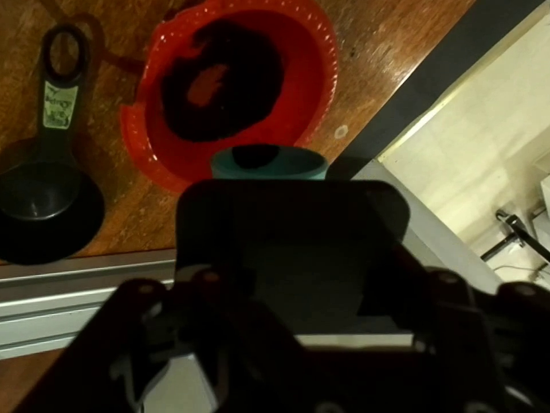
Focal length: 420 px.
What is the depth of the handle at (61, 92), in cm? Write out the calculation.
Actual size ≈ 7.7 cm
Opposite edges: (55, 160), (68, 24)
Size in the image = sqrt((68 - 55)^2 + (160 - 24)^2) = 137 px
Depth = focal length * actual size / size in the image = 420 * 7.7 / 137 = 23.6 cm
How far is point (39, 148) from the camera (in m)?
0.24
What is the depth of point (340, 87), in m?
0.35
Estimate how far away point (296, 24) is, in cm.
24.9
